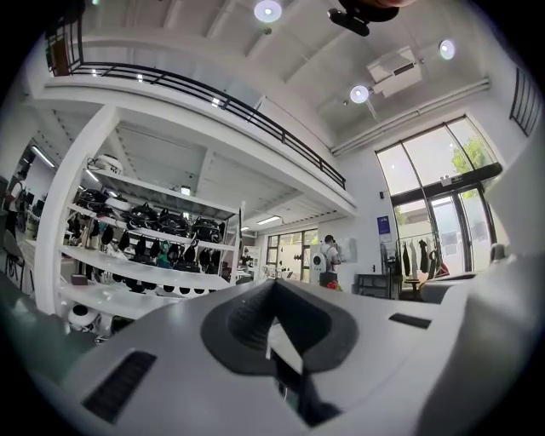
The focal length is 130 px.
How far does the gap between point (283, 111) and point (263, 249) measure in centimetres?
557.8

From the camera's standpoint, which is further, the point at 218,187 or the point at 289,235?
the point at 289,235

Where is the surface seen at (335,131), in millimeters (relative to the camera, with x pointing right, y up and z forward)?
(2465, 3407, 4226)

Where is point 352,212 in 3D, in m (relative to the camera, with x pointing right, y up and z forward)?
(2.302, 0.162, 3.382)

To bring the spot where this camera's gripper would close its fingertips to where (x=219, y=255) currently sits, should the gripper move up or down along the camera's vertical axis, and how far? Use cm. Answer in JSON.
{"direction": "down", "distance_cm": 48.7}

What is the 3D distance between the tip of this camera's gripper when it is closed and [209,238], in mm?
1343

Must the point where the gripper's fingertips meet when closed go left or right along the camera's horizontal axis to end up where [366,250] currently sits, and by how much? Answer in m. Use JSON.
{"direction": "right", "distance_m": 2.477}

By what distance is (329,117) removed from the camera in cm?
370.9

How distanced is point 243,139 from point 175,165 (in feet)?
5.55

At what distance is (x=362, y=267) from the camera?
2916 mm

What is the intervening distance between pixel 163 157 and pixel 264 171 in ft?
6.68

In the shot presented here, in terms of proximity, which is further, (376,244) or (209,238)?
(376,244)

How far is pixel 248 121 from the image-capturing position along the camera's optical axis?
2018mm

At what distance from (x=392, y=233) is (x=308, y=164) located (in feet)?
8.82

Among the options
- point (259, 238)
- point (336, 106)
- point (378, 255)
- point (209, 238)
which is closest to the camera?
point (209, 238)

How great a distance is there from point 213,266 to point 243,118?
254.8 centimetres

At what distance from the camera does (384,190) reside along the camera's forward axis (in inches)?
113.79

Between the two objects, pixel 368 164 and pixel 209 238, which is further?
pixel 368 164

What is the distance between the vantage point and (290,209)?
4123 mm

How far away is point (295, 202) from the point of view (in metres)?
3.57

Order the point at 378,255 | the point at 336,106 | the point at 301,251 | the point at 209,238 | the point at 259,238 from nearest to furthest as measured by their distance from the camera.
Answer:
the point at 209,238
the point at 378,255
the point at 336,106
the point at 301,251
the point at 259,238

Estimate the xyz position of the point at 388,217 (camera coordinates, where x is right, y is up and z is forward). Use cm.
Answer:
(296.9, 1.3, 266.9)

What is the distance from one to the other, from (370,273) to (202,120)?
450.6 cm

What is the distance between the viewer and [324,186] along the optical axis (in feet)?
8.54

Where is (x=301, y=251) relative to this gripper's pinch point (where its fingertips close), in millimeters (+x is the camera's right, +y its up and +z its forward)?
(1147, -1342, 5084)

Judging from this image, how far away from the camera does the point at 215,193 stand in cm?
324.5

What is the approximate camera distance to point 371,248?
2857 millimetres
